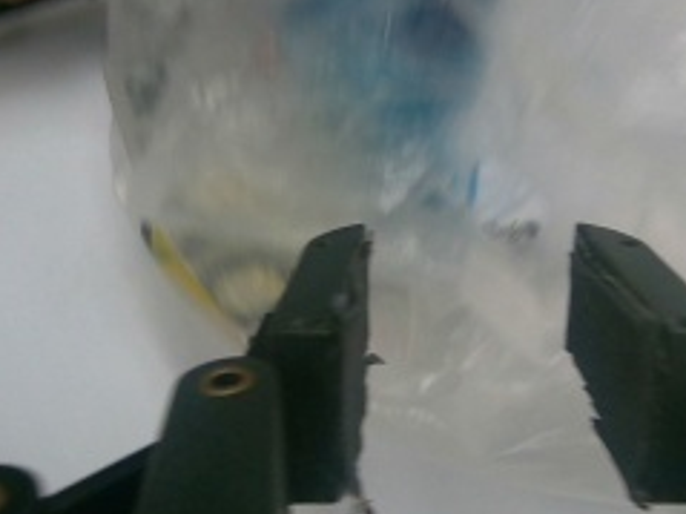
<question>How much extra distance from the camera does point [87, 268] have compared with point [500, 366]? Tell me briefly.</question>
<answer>Something like 4.9cm.</answer>
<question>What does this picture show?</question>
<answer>A dark two-fingered gripper is held over a blurry, see-through plastic bag with blue and yellow items in it, on a white surface.</answer>
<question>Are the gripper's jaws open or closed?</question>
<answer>Open</answer>
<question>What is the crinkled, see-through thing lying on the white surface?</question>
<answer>It is a clear plastic bag.</answer>
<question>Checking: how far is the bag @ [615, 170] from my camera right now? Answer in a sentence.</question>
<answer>That's 23.0cm.</answer>
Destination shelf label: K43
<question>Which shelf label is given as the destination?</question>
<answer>The destination shelf label is K43.</answer>
